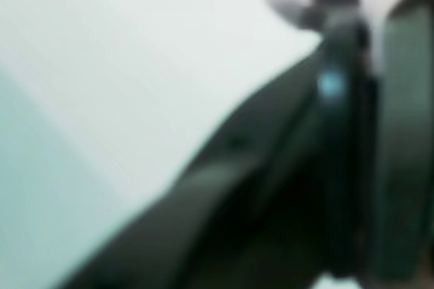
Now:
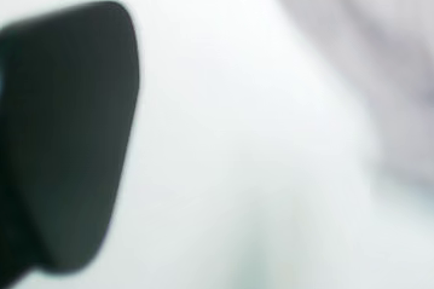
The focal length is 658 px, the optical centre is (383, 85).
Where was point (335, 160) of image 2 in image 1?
out of view
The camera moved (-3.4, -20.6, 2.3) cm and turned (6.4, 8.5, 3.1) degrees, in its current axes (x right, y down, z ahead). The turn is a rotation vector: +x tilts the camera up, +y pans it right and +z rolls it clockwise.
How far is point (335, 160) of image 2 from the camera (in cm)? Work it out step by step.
Same point in image 1: out of view, so can't triangulate
Depth ~ 19.4 cm
